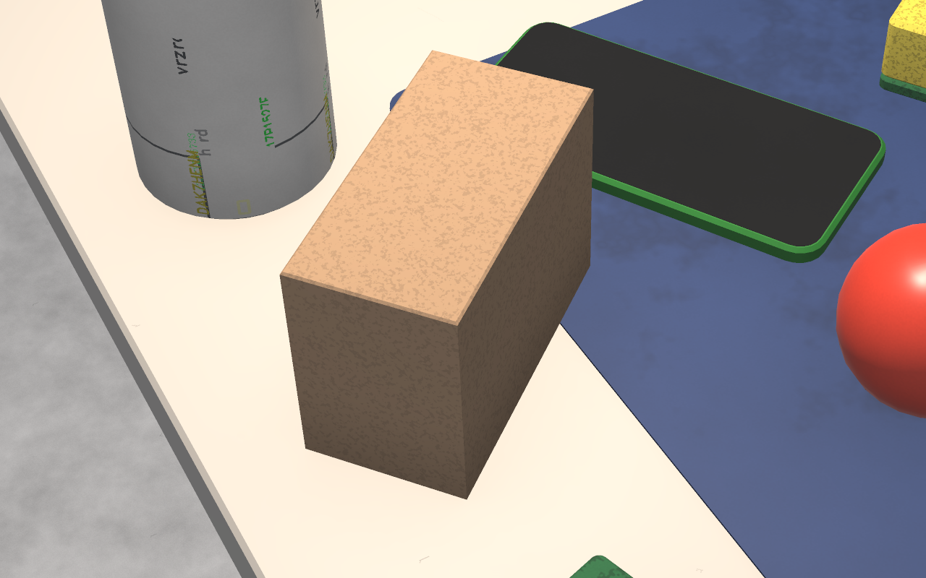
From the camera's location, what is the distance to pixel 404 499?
627 millimetres

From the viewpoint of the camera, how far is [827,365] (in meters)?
0.660

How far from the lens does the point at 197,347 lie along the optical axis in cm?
67.8

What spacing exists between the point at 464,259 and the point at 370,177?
49 mm

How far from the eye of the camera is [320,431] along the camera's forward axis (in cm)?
63.1

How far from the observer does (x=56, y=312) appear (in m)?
1.857

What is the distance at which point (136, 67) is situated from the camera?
2.212 ft

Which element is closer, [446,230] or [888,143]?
[446,230]

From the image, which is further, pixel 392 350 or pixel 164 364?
pixel 164 364

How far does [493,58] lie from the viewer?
0.784 m

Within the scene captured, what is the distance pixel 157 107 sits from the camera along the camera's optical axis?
2.238 feet

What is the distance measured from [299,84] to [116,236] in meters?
0.095

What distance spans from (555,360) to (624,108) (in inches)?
5.06

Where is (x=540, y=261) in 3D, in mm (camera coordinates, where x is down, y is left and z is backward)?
(-9, -26, -631)

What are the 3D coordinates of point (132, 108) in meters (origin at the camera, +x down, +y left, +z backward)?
(-0.066, 0.122, -0.697)

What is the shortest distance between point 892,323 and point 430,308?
152 mm

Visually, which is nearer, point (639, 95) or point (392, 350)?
point (392, 350)
